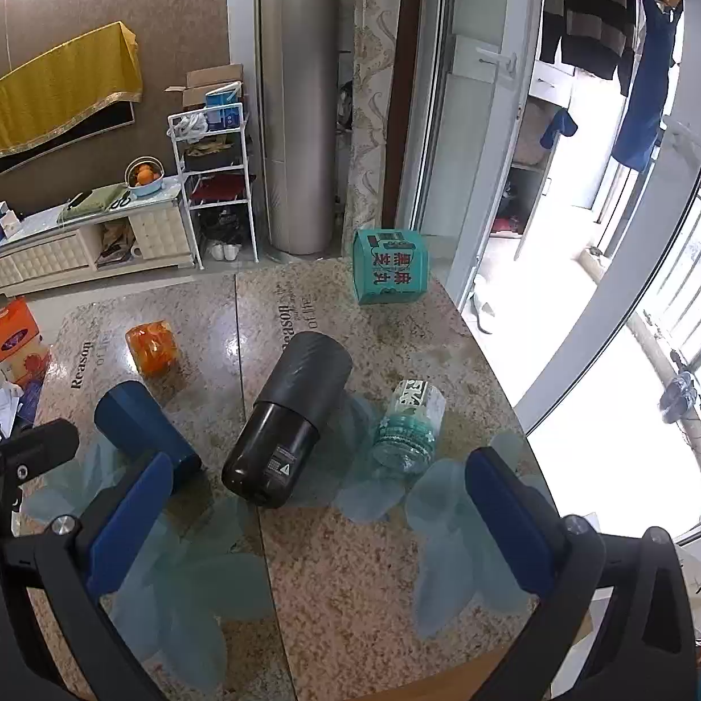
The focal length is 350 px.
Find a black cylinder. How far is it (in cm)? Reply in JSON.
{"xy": [299, 396], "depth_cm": 33.2}
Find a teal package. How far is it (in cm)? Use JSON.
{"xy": [388, 259], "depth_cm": 44.5}
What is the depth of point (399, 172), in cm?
143.9
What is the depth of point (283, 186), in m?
1.529
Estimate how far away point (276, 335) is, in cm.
48.0
